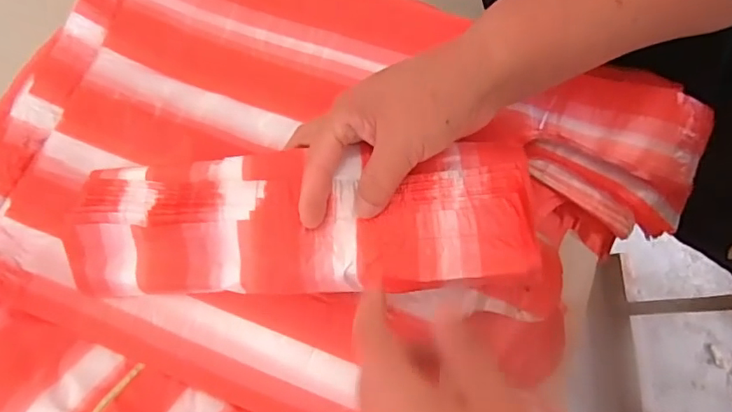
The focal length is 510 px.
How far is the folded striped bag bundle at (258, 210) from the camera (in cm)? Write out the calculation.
Opposite edges: (65, 236), (532, 219)
True size ≈ 30.2 cm
Size in the image = √((532 − 65)² + (236 − 219)²) = 467 px
Distance = focal length × true size ÷ size in the image = 510 × 30.2 ÷ 467 = 33.0 cm
